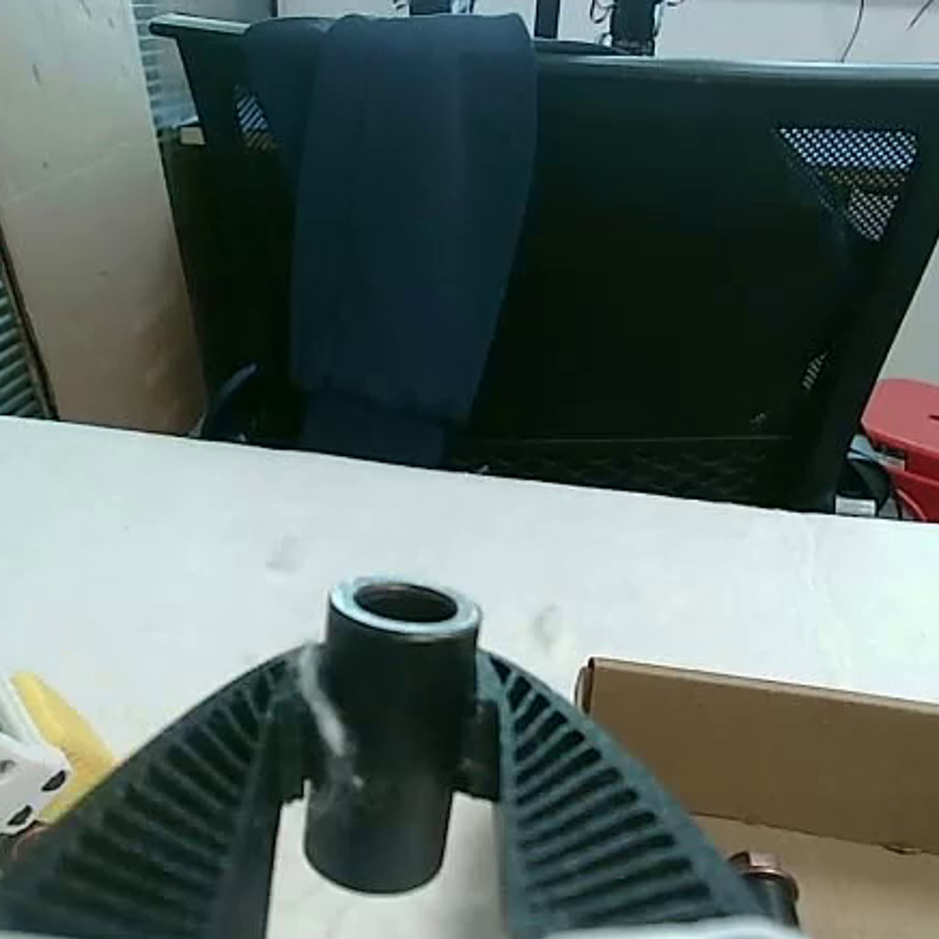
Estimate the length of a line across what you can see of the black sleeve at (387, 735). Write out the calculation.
Actual size ≈ 2.0 cm
Endpoints: (318, 732), (471, 739)
Size in pixels = √((471 − 318)² + (739 − 732)²) = 153 px
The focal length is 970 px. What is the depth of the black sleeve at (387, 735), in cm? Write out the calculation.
Depth = focal length × actual size ÷ size in pixels = 970 × 2.0 ÷ 153 = 12.7 cm
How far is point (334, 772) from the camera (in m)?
0.124
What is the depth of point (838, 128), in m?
0.525
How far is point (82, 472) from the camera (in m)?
0.491
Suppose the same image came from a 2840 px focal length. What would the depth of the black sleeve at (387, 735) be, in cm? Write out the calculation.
Depth = focal length × actual size ÷ size in pixels = 2840 × 2.0 ÷ 153 = 37.1 cm
